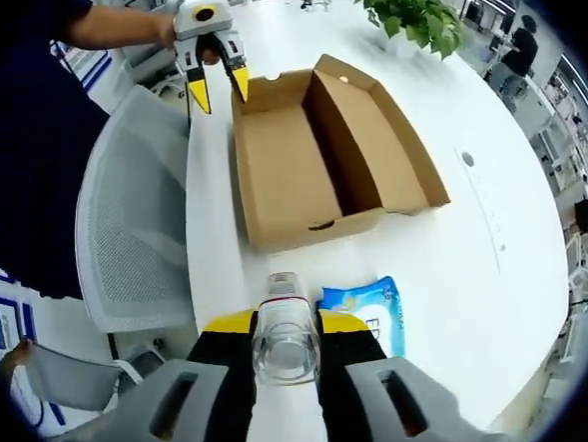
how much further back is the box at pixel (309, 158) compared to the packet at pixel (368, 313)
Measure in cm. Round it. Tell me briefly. Around 12 centimetres, I think.
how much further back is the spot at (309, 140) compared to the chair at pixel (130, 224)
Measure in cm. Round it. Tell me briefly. Around 11 centimetres, I think.
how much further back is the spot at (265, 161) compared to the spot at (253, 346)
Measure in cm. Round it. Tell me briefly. Around 28 centimetres, I think.
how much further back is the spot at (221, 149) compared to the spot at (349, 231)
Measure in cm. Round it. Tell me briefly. Around 10 centimetres, I think.
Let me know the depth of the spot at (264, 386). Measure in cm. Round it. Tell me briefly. Roughly 24 centimetres from the viewpoint.
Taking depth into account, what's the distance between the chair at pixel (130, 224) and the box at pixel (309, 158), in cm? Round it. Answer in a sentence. My estimate is 31 centimetres.
